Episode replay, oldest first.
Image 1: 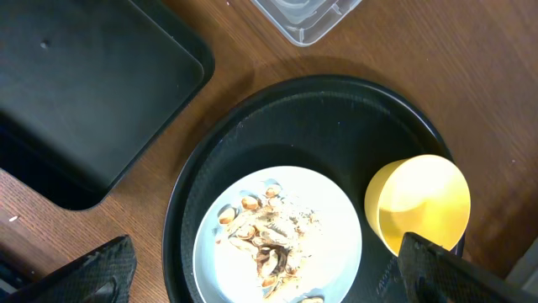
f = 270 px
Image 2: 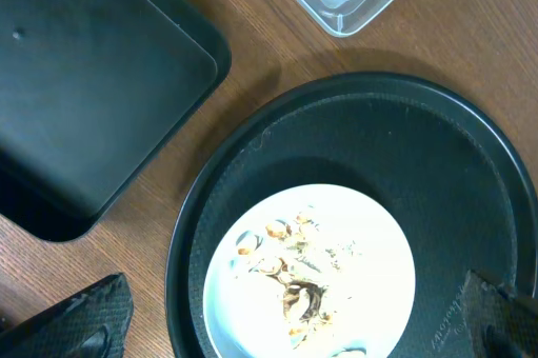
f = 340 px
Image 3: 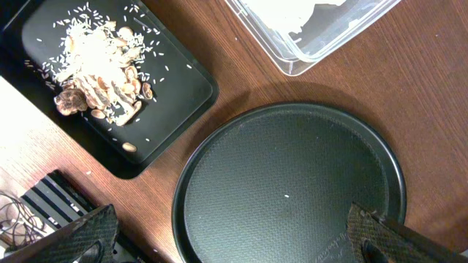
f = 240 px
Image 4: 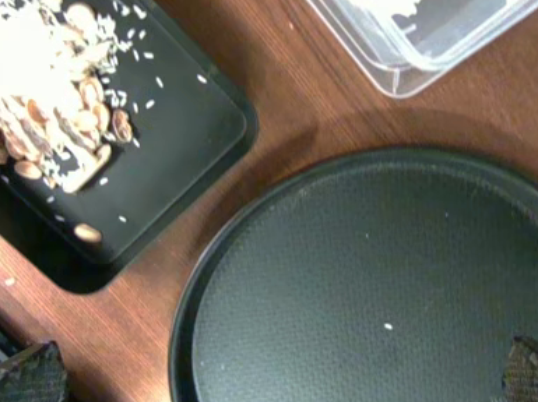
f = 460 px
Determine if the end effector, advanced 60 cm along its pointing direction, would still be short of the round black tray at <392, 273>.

no

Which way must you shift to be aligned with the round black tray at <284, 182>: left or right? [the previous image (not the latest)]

right

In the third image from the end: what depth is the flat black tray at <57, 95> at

25.6 cm

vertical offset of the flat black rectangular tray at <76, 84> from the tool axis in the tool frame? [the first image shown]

1.7 cm up

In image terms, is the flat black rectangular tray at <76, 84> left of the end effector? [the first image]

yes

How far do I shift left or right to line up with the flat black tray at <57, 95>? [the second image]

18.3 cm to the left

